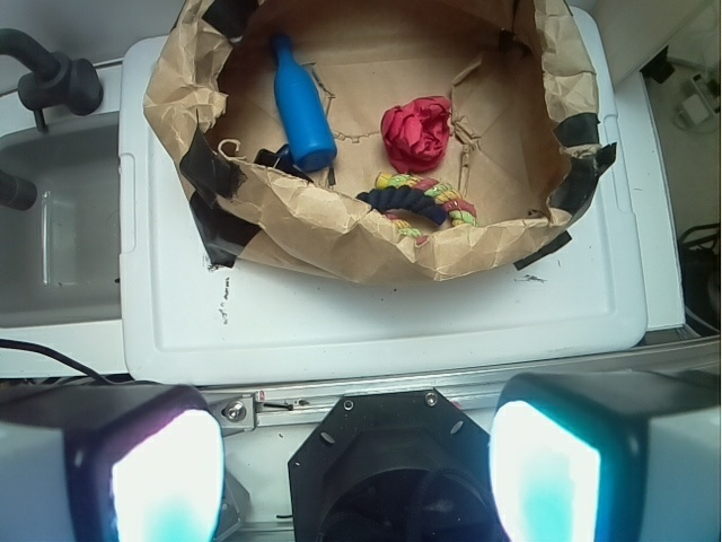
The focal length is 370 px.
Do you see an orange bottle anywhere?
nope
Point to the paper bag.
(340, 220)
